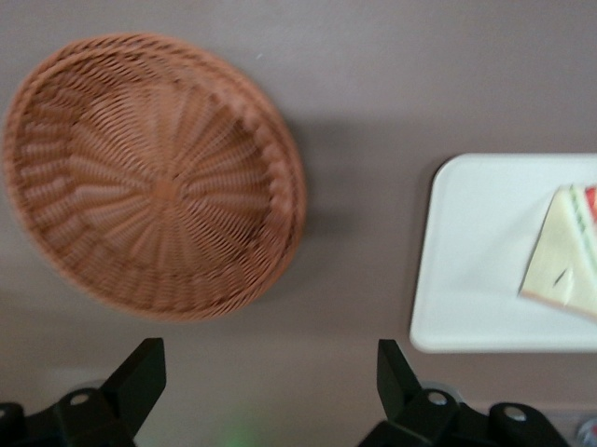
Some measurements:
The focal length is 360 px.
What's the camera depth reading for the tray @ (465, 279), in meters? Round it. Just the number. 0.45
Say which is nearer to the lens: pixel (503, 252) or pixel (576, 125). pixel (576, 125)
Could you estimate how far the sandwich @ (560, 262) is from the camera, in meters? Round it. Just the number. 0.44
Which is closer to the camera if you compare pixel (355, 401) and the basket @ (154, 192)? basket @ (154, 192)
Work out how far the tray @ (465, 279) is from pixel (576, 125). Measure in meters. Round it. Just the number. 0.21
